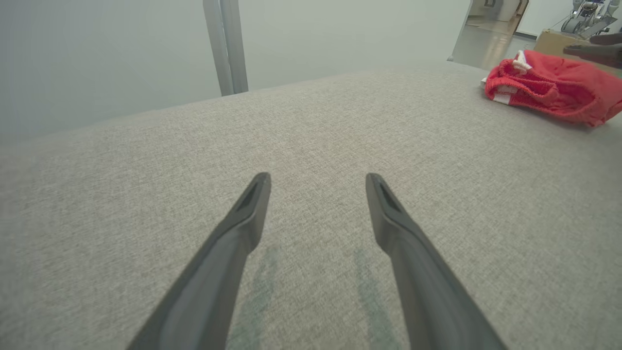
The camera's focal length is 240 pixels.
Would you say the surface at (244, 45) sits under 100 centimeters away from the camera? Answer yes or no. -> Yes.
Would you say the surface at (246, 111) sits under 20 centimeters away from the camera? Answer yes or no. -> No.
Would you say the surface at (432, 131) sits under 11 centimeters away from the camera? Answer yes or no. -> No.
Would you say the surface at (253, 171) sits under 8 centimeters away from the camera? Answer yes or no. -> No.
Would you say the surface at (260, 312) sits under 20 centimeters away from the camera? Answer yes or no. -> Yes.
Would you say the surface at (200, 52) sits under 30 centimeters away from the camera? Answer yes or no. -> No.
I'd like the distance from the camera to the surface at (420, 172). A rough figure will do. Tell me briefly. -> Depth: 18 centimeters.
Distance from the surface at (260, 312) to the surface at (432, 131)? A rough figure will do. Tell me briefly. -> It comes to 22 centimeters.
